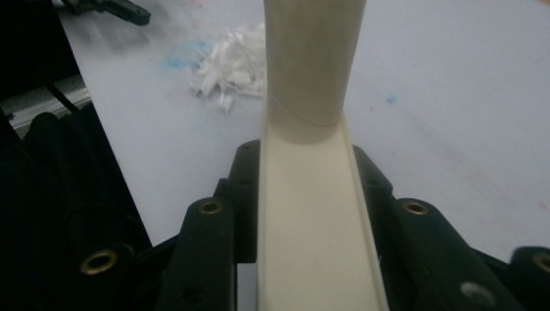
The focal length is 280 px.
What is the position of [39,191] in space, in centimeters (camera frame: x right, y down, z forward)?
(-21.1, 3.1, 25.1)

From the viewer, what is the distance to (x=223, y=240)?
62 millimetres

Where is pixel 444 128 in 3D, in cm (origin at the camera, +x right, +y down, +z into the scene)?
(14.3, -2.3, 23.5)

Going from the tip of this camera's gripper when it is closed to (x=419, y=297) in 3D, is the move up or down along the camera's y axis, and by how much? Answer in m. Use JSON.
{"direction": "down", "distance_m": 0.020}

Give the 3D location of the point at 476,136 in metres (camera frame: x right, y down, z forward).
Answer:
(0.167, -0.016, 0.230)

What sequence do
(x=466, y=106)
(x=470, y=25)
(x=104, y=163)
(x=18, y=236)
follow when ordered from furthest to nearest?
(x=470, y=25) > (x=104, y=163) > (x=466, y=106) > (x=18, y=236)

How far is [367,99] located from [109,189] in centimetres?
25.8

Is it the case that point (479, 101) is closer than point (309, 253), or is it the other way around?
point (309, 253)

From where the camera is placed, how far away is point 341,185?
82 millimetres

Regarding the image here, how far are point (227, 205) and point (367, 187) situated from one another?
0.137 feet

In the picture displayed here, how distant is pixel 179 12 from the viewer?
0.347m

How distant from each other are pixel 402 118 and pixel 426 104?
0.097 feet

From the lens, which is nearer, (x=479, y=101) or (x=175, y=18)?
(x=479, y=101)

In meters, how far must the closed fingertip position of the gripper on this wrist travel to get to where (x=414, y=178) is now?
0.138

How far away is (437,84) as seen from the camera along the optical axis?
0.264 meters

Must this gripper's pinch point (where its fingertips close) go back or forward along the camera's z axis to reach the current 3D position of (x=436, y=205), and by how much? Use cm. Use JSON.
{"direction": "forward", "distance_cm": 8.6}

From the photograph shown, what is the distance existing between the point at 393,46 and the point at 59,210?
0.362 meters

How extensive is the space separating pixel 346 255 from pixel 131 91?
26.9cm

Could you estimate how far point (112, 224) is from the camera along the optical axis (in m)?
0.248

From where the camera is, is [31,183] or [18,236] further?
[31,183]

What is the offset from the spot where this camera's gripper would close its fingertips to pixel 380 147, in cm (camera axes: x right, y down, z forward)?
(7.7, -1.6, 11.4)

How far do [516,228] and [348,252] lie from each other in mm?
189

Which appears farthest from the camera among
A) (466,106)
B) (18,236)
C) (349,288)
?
(466,106)

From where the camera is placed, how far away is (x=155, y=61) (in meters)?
0.295

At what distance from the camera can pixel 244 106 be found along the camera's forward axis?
0.831ft

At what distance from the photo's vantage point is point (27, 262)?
0.677 feet

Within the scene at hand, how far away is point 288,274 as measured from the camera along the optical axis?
67 millimetres
